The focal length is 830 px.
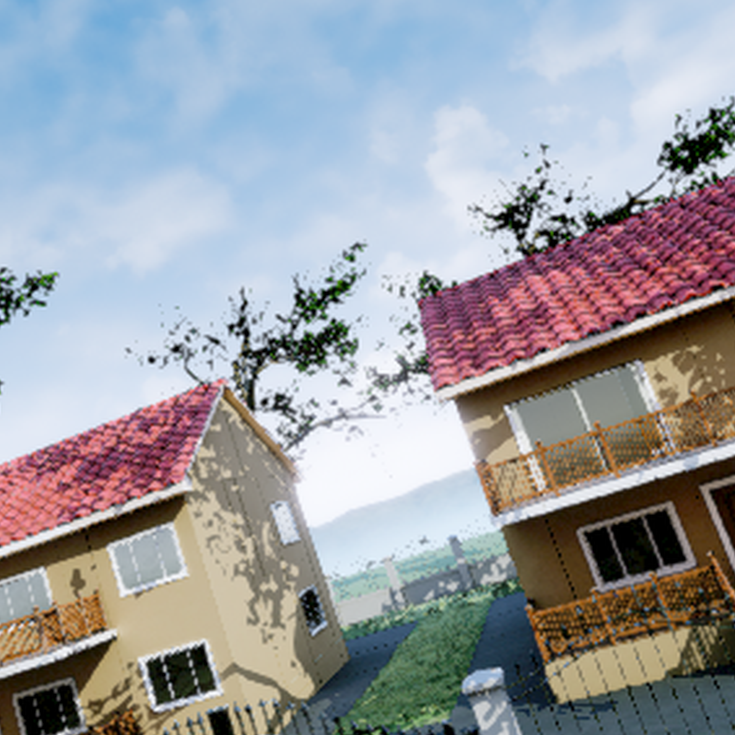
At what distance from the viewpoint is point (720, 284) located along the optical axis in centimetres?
1822

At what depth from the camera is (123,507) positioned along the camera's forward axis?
2029cm

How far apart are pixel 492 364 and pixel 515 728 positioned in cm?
1068

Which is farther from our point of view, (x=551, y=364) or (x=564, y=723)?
(x=551, y=364)

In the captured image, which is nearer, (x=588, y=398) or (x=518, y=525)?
(x=518, y=525)

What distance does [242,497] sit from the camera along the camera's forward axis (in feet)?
81.3

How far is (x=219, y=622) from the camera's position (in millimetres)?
20144

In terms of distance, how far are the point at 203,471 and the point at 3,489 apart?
732cm

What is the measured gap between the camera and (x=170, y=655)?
20.3 m

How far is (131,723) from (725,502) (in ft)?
48.5

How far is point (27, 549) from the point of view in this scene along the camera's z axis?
2136 cm

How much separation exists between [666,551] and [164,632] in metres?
11.9

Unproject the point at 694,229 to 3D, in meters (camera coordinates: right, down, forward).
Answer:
(7.67, -3.22, 21.58)

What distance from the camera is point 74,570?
21.0 metres

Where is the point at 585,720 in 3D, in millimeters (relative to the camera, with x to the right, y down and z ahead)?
(3725, 6307, 15140)

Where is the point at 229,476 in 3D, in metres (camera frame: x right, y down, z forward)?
(-4.24, 3.35, 24.34)

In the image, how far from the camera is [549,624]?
61.5ft

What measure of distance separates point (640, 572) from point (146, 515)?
460 inches

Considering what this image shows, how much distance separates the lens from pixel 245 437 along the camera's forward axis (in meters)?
27.0

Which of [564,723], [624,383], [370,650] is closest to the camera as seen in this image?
[564,723]

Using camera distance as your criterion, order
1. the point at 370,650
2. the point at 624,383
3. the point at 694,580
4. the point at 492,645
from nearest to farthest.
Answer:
the point at 694,580
the point at 492,645
the point at 624,383
the point at 370,650

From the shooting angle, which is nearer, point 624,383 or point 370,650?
point 624,383

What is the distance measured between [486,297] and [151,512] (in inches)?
414
